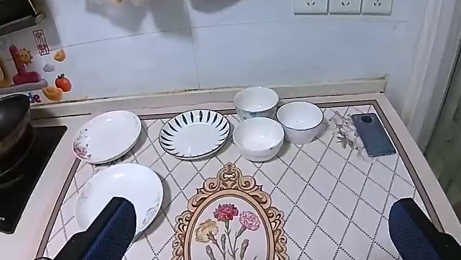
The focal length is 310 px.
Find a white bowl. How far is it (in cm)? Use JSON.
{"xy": [257, 136], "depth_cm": 71.0}
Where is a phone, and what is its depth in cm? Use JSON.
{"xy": [369, 130], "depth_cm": 73.9}
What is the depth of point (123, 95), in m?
0.836
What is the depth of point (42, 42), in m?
0.696
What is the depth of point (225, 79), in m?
0.833
